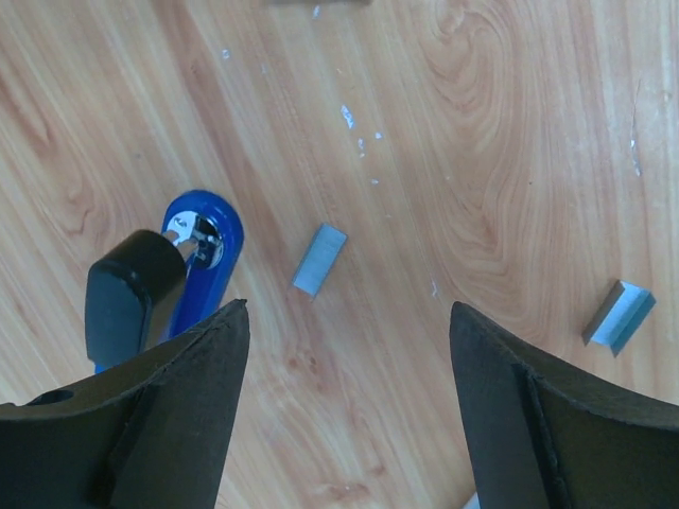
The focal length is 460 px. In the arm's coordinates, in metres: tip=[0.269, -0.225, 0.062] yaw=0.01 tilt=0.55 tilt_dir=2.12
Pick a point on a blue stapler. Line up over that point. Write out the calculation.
Blue stapler: at (205, 255)
Spot straight below the gripper: (386, 252)
Error right in the image ≈ -0.077 m
Error up in the image ≈ -0.005 m
Image right, in the arm's axes = (cos(yaw), sin(yaw)) = (cos(0.01), sin(0.01)) = (1.000, 0.010)
Image up, in the arm's axes = (-sin(yaw), cos(yaw)) = (-0.010, 1.000)
Move = error right * image right + error up * image up = -0.077 * (1.000, 0.010) + (-0.005) * (-0.010, 1.000) = (-0.077, -0.006) m
New position = tip + move = (0.269, -0.225) + (-0.077, -0.006) = (0.192, -0.231) m
Distance to move = sqrt((-0.077)^2 + (-0.006)^2) = 0.077 m
Lined up before the move (within 0.02 m)? 0.077 >= 0.02, so no
